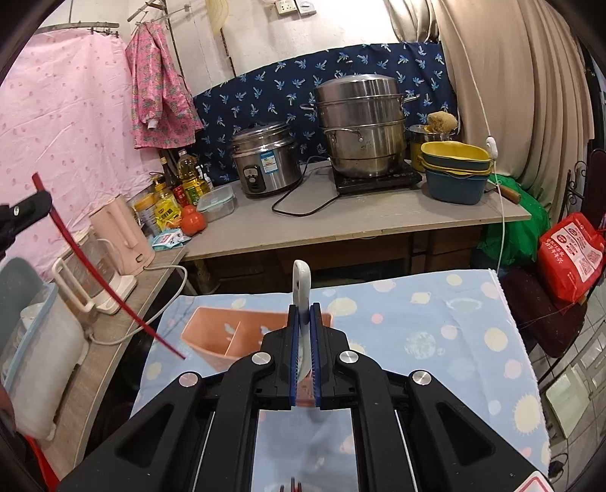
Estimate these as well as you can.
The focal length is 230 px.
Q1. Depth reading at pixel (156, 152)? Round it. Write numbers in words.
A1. thirty-five inches

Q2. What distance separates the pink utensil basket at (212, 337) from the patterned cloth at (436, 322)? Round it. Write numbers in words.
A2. fourteen inches

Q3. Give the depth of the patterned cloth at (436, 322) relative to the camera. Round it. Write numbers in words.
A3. thirteen inches

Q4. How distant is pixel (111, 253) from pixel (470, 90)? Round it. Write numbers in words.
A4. fifty-four inches

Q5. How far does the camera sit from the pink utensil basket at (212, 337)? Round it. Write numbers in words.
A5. twelve inches

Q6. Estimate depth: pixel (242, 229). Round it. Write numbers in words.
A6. twenty-seven inches

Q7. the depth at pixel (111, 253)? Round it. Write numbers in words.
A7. twenty inches

